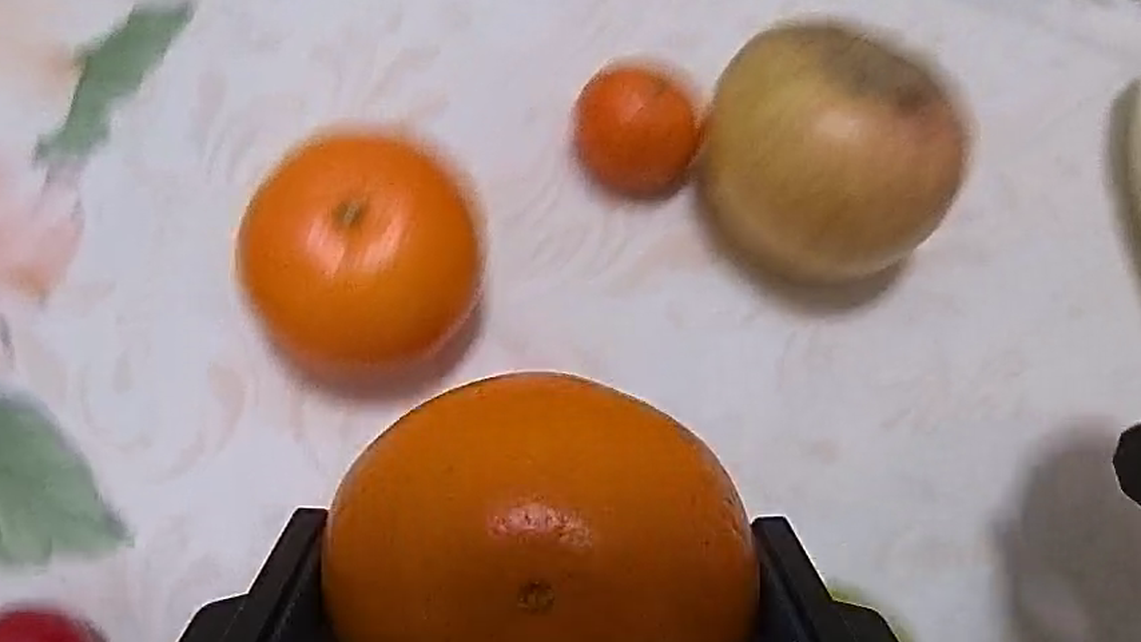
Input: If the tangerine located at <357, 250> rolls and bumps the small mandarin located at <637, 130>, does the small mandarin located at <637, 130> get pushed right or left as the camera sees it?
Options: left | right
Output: right
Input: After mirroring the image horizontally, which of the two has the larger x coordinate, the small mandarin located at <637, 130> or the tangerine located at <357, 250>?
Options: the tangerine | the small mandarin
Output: the tangerine
